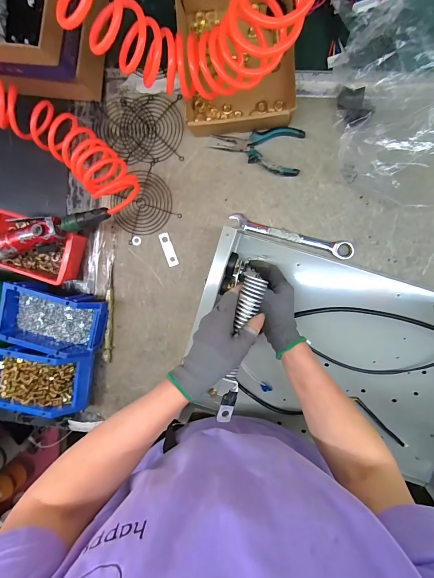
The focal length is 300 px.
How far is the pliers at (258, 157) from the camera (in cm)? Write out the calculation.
Edge pixels: (210, 147), (305, 134)
True span across the view ~ 16.3 cm
Span in the image = sqrt((305 - 210)**2 + (147 - 134)**2) = 96 px
Depth = focal length * true span / span in the image = 300 * 16.3 / 96 = 50.9 cm
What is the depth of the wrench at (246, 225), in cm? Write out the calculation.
Edge pixels: (229, 219), (354, 251)
True span across the view ~ 22.6 cm
Span in the image = sqrt((354 - 229)**2 + (251 - 219)**2) = 129 px
Depth = focal length * true span / span in the image = 300 * 22.6 / 129 = 52.6 cm
